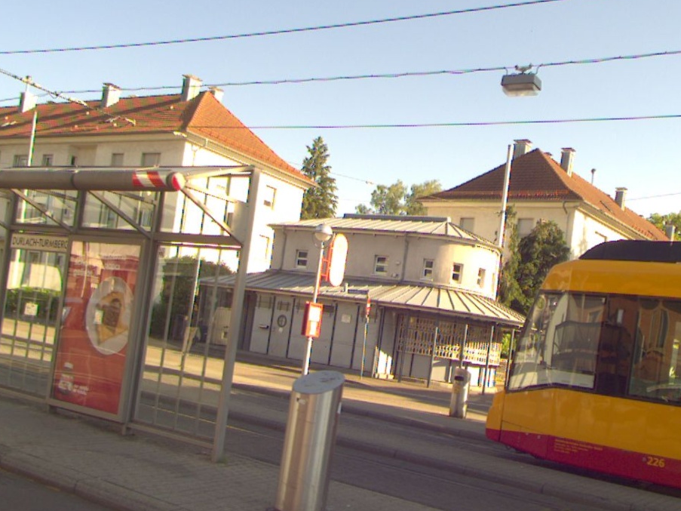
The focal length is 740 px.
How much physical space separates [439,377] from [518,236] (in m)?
18.1

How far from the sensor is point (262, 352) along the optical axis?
2966 centimetres

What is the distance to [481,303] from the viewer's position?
89.2 ft

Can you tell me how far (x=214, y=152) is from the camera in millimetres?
41932

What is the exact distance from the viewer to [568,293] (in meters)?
10.2

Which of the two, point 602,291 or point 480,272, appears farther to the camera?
point 480,272

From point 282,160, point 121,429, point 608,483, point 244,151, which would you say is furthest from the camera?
point 282,160

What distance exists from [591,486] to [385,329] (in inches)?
719

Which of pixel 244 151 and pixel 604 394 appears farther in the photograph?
pixel 244 151

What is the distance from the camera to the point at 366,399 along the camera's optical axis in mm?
18205

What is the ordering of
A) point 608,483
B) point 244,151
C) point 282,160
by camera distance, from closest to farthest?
1. point 608,483
2. point 244,151
3. point 282,160

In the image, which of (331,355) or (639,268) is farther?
(331,355)

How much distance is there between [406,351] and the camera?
27328mm

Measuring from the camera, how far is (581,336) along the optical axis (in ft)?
32.5

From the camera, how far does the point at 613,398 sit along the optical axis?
9.39 m

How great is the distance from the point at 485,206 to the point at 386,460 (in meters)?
36.6

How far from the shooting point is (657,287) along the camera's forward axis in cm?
934

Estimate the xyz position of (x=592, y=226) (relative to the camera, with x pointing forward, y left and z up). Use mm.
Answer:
(42567, -14627, 1579)

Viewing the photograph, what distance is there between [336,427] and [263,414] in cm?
618

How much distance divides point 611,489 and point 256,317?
889 inches

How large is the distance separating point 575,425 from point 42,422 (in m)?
6.56

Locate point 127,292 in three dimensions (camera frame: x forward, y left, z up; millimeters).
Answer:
(8058, 2244, -391)

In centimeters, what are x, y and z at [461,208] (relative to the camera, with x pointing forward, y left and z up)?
(4580, -754, 273)
